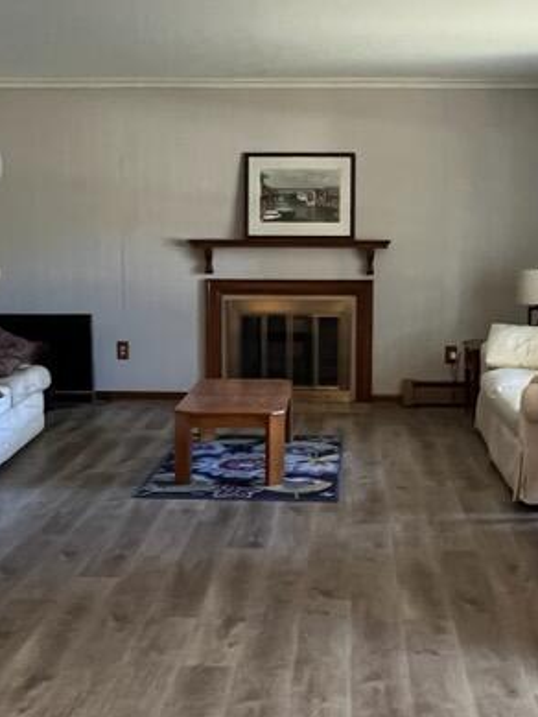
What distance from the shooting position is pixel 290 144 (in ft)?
24.8

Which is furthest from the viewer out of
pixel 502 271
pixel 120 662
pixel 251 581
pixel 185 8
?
pixel 502 271

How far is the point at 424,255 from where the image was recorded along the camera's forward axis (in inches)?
299

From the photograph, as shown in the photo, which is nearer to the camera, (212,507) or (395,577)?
(395,577)

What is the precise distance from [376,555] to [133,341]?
3914 millimetres

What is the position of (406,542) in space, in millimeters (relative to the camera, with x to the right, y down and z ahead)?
(593, 795, 4445)

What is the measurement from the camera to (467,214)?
7.54 meters

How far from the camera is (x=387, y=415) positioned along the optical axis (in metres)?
7.26

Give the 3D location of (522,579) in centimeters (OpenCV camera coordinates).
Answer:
(99, 86, 401)

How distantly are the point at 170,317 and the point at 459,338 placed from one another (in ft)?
7.06

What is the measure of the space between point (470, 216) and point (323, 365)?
154 cm

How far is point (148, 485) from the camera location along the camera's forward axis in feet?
17.6

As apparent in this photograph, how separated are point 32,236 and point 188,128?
4.66 feet

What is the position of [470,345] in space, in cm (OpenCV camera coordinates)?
(145, -9, 742)

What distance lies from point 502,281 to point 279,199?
1742mm

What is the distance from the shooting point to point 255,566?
13.6 ft

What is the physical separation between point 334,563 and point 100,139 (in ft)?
14.7

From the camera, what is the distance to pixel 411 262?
7.60 metres

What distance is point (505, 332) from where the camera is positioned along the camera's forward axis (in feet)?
22.1

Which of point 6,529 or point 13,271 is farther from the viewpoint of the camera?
point 13,271

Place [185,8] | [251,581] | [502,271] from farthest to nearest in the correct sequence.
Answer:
[502,271] > [185,8] > [251,581]

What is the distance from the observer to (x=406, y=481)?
5.44m

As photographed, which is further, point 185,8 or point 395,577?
point 185,8
